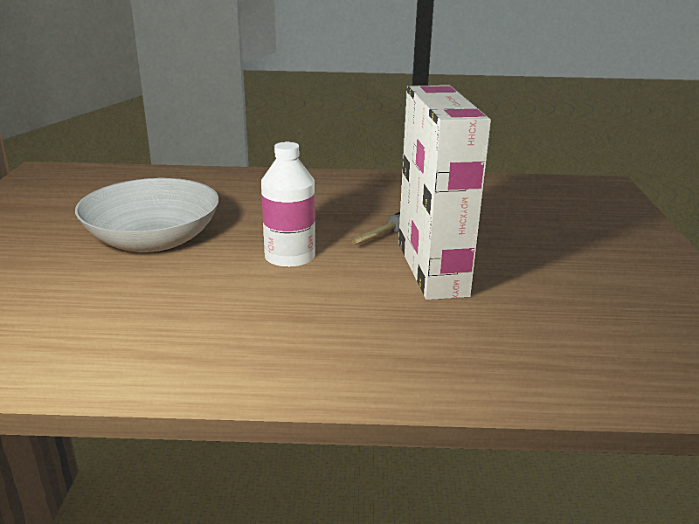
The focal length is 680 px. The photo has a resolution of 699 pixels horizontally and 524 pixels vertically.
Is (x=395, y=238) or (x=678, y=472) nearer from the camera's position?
(x=395, y=238)

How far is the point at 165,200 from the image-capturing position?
39.68 inches

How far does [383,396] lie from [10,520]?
0.99m

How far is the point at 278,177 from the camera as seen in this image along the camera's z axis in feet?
2.75

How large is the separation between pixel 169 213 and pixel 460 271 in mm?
451

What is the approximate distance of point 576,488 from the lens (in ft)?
5.15

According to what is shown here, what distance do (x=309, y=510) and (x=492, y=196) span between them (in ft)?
2.72

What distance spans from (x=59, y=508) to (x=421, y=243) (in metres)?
1.14

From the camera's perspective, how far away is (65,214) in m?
1.02

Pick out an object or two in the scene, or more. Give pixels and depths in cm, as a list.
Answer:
- bottle [288,209]: 84.7 cm
- bowl [148,213]: 99.8 cm
- box [442,189]: 75.0 cm

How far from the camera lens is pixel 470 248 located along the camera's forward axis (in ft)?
2.60

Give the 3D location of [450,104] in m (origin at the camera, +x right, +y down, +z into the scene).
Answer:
(0.115, -0.179, 0.770)

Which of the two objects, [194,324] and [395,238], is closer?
[194,324]

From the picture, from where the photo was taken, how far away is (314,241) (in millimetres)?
898

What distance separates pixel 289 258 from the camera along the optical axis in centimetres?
88.0

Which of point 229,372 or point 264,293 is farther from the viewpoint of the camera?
point 264,293

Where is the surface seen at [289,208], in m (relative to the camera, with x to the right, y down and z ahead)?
(-0.075, -0.067, 0.847)

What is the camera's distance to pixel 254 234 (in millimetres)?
969
